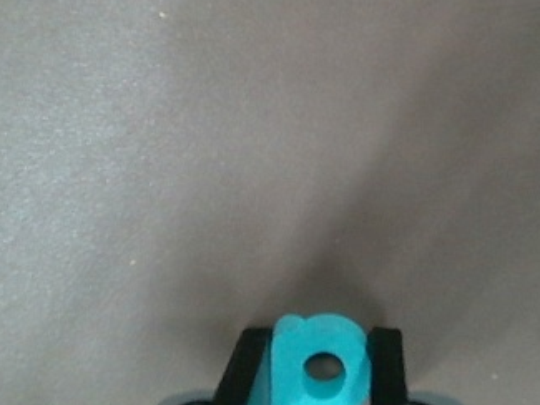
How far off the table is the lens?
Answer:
The camera is at 15.0 cm.
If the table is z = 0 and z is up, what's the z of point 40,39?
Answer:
Its height is 0.0 cm.
